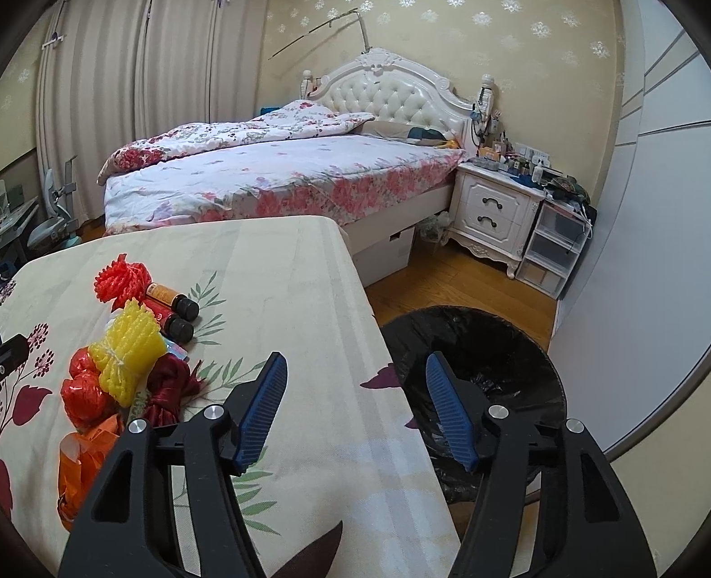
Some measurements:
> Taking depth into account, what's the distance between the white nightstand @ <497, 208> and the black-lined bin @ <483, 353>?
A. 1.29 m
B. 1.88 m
A.
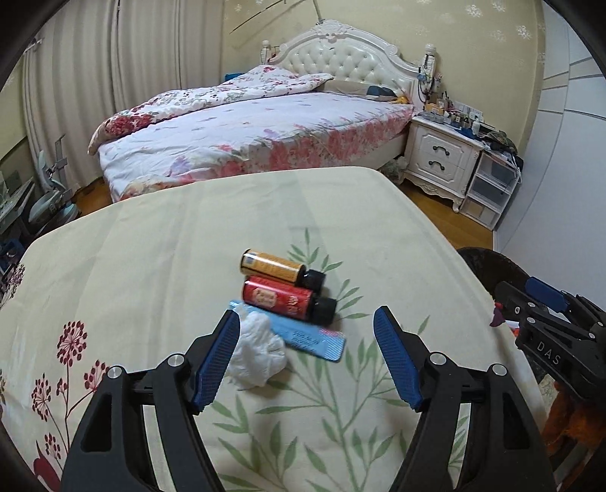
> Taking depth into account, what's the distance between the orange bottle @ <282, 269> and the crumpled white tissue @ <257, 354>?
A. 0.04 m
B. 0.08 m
B.
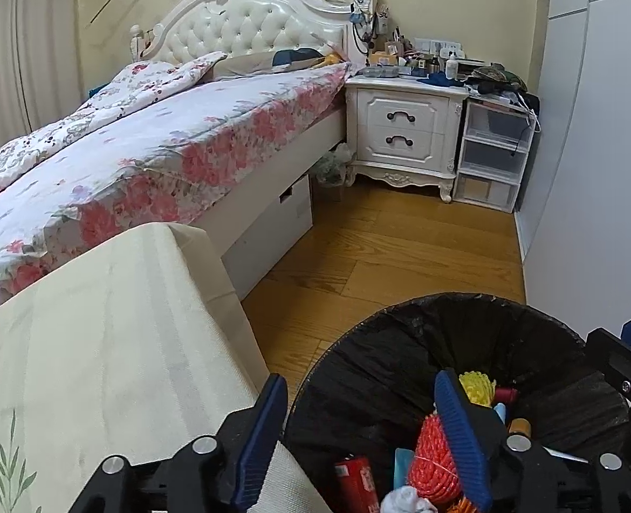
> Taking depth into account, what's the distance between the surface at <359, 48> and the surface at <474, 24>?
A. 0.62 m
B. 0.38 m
A.
